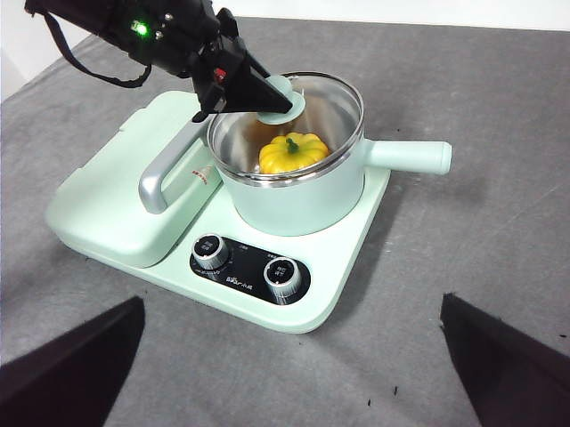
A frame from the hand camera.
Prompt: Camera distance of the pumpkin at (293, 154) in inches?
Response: That's 16.7 inches.

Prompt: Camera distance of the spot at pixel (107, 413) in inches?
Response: That's 4.1 inches.

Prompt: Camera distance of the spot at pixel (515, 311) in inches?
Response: That's 15.1 inches.

